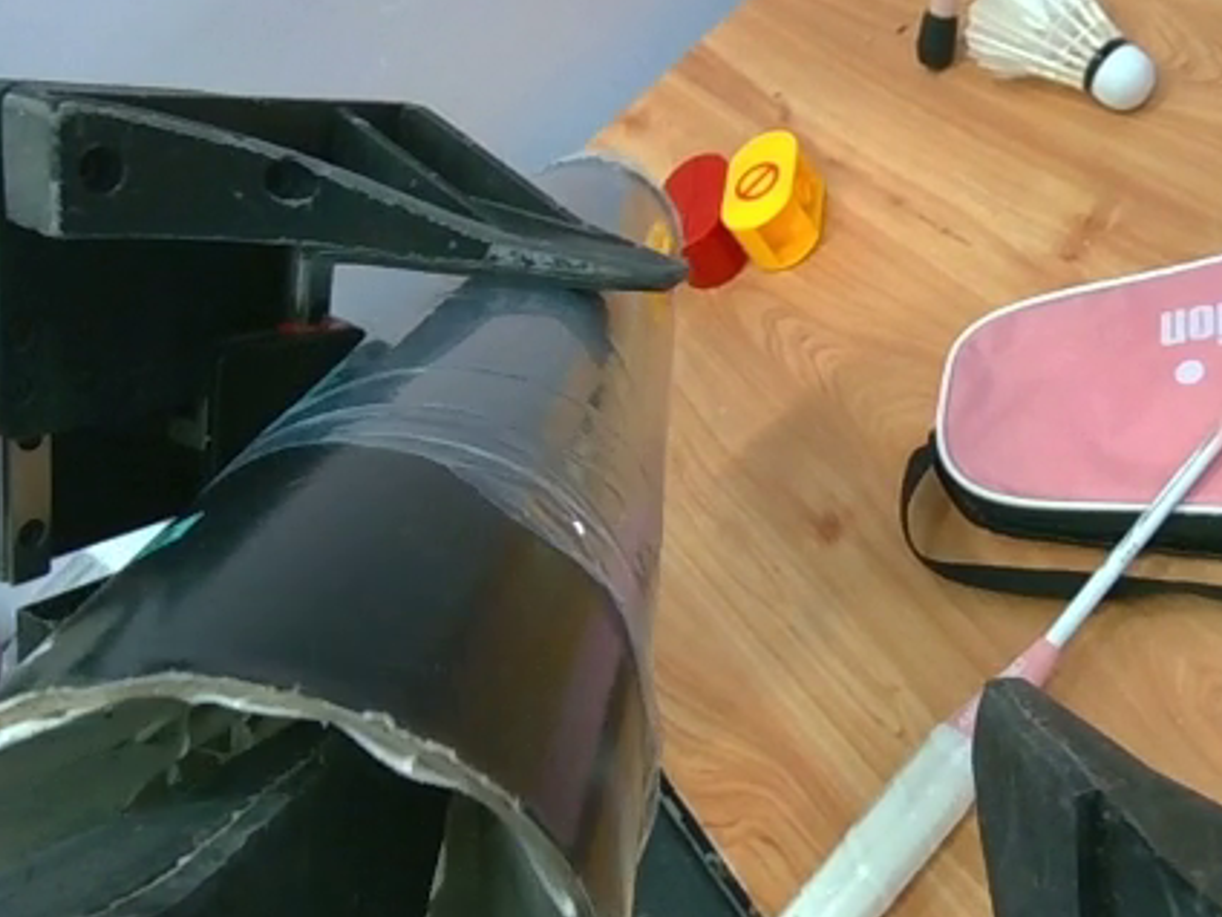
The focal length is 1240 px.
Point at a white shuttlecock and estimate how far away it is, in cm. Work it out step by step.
Location: (1044, 36)
Endpoints: (1003, 76), (1100, 9)
Span in the image = √((1100 − 1003)² + (76 − 9)²) = 118 px
Physical span ≈ 5.0 cm
Distance from the camera = focal length × physical span ÷ span in the image = 1240 × 5.0 ÷ 118 = 52.5 cm
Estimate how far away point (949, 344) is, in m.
0.535
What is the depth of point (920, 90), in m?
0.627
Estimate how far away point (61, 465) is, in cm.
23.8
